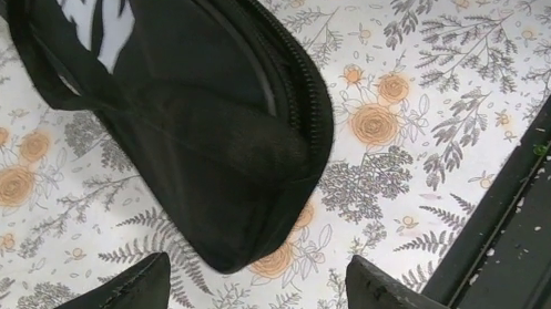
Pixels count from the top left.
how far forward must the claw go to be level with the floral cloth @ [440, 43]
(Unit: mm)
296 mm.

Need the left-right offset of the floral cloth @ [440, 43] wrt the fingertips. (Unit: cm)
Right: 16.7 cm.

